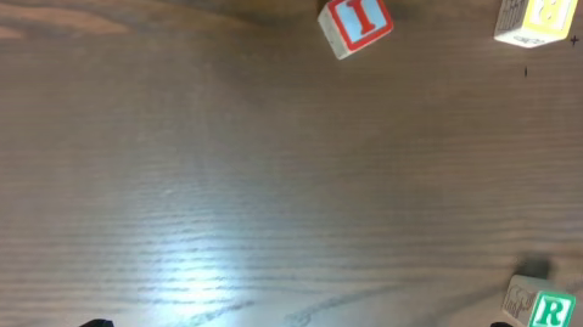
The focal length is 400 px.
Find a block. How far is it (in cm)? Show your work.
Position in the image: (357, 23)
Edges: (326, 35), (384, 4)
Size in the image = √((384 − 326)² + (35 − 4)²) = 66 px
Physical size ≈ 3.6 cm
Distance from the camera = focal length × physical size / size in the image = 400 × 3.6 / 66 = 21.8 cm
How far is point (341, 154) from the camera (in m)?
0.26
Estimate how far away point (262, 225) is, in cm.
26.8
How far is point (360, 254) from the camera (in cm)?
27.9
